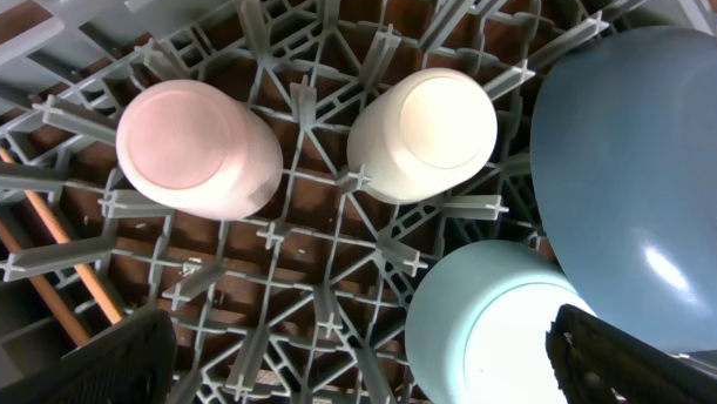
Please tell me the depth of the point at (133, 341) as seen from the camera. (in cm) 8.3
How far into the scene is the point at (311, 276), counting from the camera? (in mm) 279
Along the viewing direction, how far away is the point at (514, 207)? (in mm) 281
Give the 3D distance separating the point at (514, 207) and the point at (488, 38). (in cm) 12.9
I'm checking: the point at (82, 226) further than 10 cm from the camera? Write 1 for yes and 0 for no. 1
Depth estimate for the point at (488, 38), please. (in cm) 28.6
